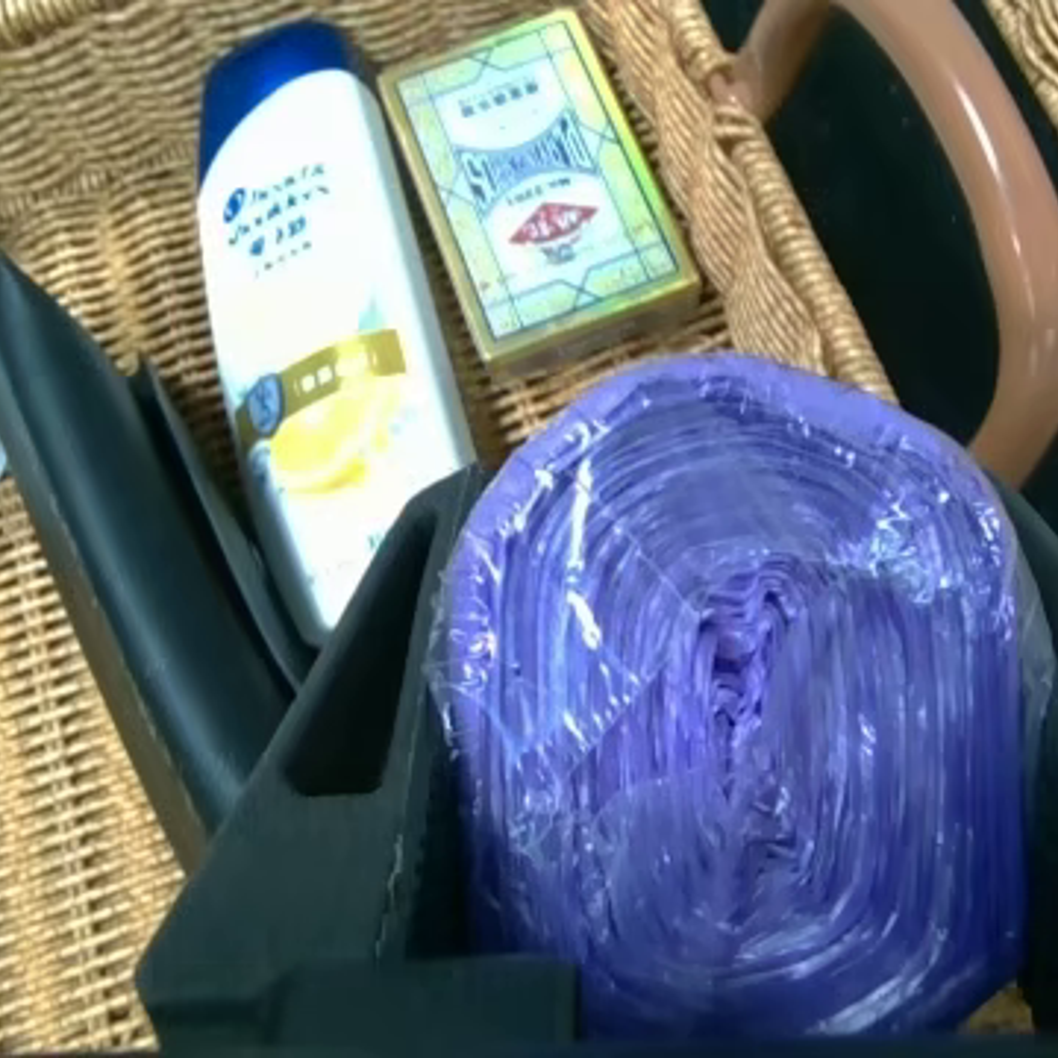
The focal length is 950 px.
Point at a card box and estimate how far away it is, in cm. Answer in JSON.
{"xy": [539, 183], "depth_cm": 26.9}
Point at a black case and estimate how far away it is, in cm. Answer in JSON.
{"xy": [110, 504], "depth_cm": 19.7}
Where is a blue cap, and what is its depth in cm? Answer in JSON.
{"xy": [277, 74], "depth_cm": 25.8}
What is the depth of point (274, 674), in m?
0.198
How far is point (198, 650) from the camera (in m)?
0.190
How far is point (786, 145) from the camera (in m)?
0.290
